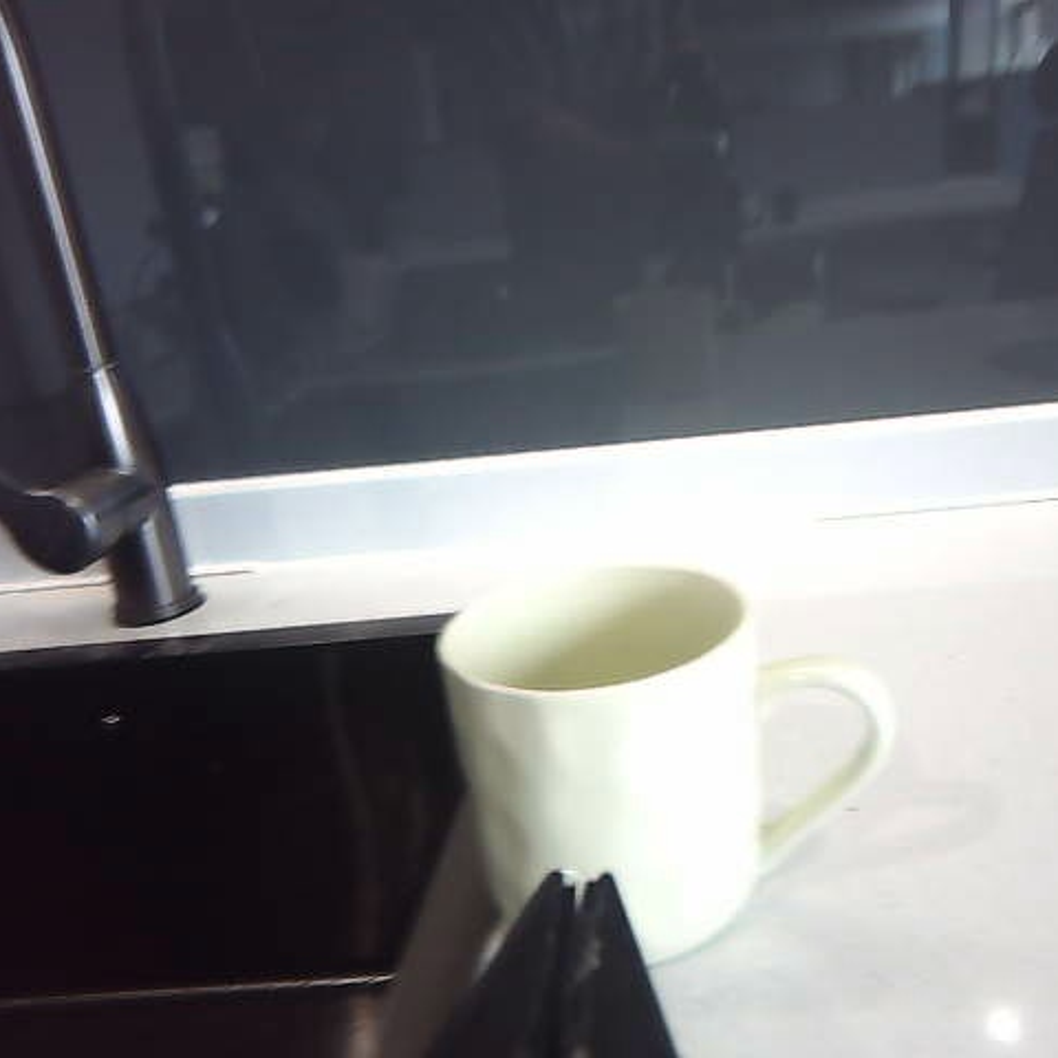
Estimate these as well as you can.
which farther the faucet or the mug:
the faucet
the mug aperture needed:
118 millimeters
